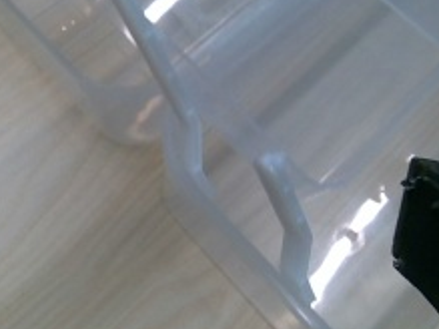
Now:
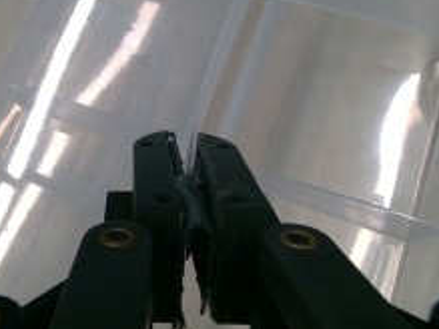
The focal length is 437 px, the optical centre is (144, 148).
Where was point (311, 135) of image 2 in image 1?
[386, 55]
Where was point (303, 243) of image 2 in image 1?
on the gripper
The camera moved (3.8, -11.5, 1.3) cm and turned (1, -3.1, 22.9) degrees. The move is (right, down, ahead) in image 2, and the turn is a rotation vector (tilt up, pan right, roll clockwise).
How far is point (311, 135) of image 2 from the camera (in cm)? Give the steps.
Same point in image 1: (386, 55)
Lens distortion: small
Corrected for the turn = (386, 55) rotated by (-1, 3.1, -22.9) degrees = (360, -33)
Shift in y = -33 - 135 = -168 px
Pixels from centre = -33 - 148 = -181 px
Depth = (focal length * move down - pixels from centre * move ahead) / shift = (437 * (-11.5) - (-181) * 1.3) / (-168) = (-5025.5 - (-235.3)) / (-168) = -4790.2 / (-168) = 28.5 cm
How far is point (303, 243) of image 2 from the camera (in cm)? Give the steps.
Same point in image 1: it moves with the camera, so can't triangulate
Depth ≈ 7.4 cm
